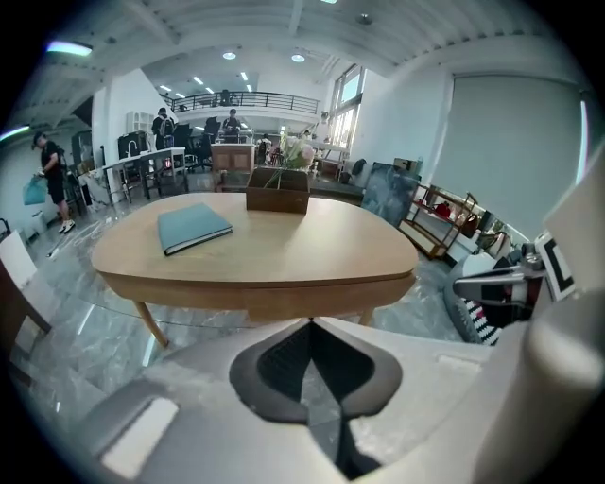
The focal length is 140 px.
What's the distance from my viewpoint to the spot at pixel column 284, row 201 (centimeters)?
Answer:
42 cm.
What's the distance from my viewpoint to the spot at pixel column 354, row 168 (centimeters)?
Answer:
251 cm.
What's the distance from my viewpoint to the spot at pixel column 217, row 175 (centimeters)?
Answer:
184 cm.
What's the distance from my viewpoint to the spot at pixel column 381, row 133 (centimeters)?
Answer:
204 cm.
